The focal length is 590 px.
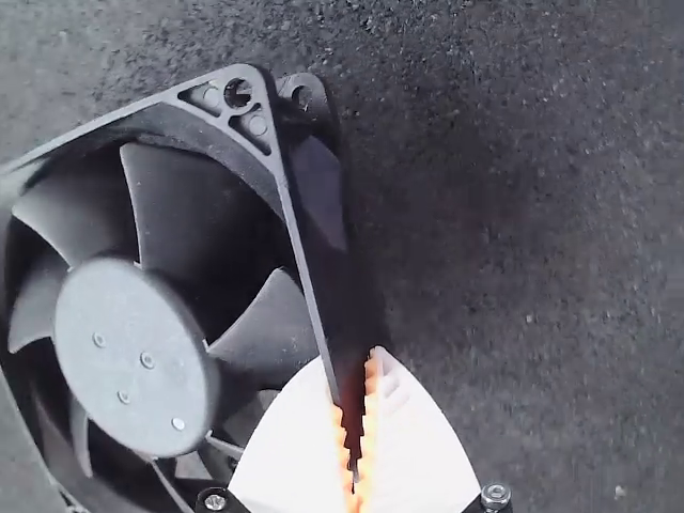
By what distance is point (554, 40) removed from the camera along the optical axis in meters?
0.115

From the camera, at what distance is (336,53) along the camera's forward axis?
0.125 metres

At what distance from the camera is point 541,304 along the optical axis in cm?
14.3

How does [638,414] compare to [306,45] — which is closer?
[306,45]

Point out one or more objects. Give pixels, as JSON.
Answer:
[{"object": "cooling fan", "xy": [140, 332]}]

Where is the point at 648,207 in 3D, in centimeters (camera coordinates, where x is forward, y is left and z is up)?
(12.8, -7.4, 1.5)

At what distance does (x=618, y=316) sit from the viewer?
0.463 ft

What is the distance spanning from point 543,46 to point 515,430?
107mm

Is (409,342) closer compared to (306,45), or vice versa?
(306,45)

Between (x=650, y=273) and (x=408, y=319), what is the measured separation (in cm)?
6.6

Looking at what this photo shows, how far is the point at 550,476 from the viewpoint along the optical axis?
0.546 ft

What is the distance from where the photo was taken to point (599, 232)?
0.436 ft

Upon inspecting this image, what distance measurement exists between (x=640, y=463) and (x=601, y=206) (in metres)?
0.091

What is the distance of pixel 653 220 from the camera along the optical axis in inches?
5.06

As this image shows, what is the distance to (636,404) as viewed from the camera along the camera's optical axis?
0.151m

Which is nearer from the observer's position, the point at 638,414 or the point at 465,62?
the point at 465,62

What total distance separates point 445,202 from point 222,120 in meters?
0.057

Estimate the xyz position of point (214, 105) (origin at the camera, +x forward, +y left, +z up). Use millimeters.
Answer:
(105, 26, 31)
